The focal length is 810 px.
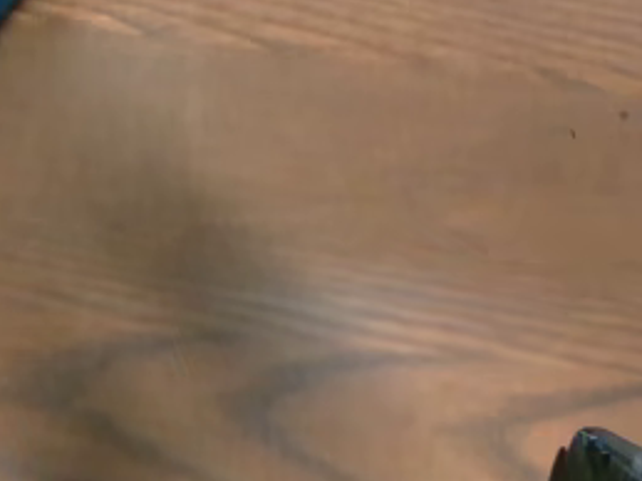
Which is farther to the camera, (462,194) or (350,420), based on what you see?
(462,194)

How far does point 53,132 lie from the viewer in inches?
16.40

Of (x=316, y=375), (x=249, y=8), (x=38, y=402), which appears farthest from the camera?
(x=249, y=8)

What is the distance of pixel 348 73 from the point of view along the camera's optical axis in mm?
478

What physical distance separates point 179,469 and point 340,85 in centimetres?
23.6

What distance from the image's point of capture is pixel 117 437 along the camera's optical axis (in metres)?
0.353

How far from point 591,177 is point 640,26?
132mm

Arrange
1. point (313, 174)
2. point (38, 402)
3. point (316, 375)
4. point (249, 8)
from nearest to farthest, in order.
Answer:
point (38, 402) < point (316, 375) < point (313, 174) < point (249, 8)

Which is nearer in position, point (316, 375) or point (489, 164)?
point (316, 375)

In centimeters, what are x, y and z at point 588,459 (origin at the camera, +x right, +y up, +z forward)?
(2.9, -2.4, 9.7)

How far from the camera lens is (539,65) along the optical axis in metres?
0.511

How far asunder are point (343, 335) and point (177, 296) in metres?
0.082

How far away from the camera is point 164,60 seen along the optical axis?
45.5cm

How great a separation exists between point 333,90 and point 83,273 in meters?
0.182

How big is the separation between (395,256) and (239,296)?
0.278 ft

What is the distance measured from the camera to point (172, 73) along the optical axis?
45.2 cm

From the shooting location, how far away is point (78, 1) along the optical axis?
0.463 metres

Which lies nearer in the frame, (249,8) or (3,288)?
(3,288)

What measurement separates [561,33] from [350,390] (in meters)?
0.278

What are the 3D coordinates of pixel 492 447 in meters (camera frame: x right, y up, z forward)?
(0.075, -0.094, 0.392)

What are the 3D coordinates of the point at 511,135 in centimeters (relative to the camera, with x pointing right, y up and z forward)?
(10.6, 6.1, 48.1)

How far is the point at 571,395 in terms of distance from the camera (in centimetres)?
41.3

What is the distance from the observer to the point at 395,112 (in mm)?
471
